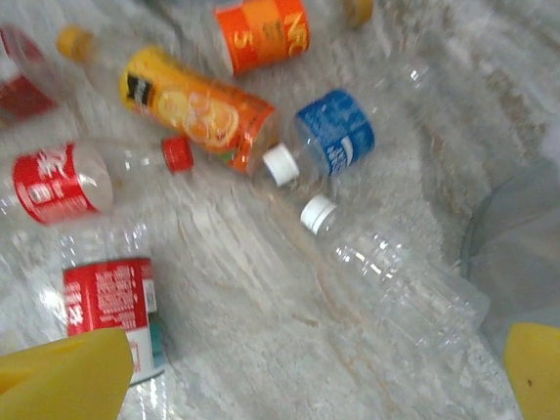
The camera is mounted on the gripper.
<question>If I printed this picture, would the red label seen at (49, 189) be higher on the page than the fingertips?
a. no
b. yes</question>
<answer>b</answer>
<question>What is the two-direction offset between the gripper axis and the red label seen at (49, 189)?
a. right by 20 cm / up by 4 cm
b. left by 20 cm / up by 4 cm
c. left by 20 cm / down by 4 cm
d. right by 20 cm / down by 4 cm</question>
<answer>c</answer>
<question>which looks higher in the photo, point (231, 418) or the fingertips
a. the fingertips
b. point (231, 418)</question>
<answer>a</answer>
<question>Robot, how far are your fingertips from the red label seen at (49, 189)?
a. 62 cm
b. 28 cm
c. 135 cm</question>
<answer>b</answer>
